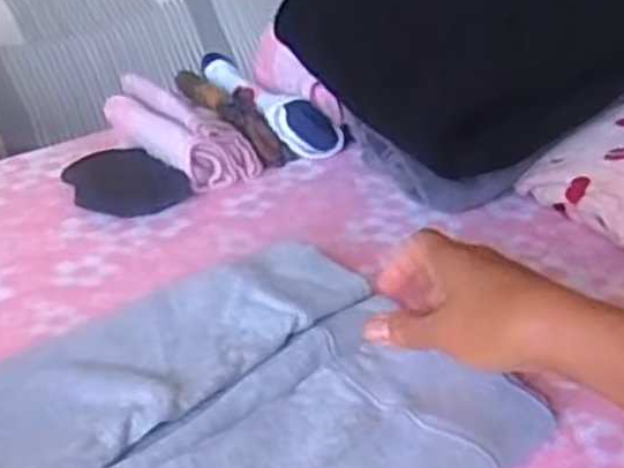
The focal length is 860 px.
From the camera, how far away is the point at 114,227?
2.230ft

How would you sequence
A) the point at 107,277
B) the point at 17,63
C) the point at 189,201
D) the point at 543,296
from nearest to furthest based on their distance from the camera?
the point at 543,296 < the point at 107,277 < the point at 189,201 < the point at 17,63

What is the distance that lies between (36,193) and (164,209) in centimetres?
11.1

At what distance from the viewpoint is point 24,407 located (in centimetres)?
46.7

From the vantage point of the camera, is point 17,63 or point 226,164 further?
point 17,63

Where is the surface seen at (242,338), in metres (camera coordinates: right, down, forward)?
(-0.040, 0.061, 0.508)

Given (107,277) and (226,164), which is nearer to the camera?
(107,277)

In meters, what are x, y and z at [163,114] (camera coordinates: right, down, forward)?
(-0.122, -0.098, 0.717)

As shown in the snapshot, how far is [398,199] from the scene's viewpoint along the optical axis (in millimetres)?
706

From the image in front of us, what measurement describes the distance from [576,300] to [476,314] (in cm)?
4.8

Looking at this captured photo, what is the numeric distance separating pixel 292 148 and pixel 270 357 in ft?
1.078

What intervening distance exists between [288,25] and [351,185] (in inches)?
6.29

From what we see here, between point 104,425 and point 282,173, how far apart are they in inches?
14.43

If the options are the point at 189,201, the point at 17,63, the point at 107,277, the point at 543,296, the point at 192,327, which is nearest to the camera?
the point at 543,296

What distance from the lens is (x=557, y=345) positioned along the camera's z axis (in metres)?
0.398

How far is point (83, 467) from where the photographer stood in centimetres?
42.0

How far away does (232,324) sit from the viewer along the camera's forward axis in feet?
1.699

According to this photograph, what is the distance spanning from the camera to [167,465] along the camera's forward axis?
16.00 inches

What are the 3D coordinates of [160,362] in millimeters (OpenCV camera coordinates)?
(-86, 73, 498)

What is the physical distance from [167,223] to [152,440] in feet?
0.883

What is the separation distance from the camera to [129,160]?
2.471 ft

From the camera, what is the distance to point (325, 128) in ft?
2.547

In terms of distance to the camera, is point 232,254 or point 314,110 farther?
point 314,110
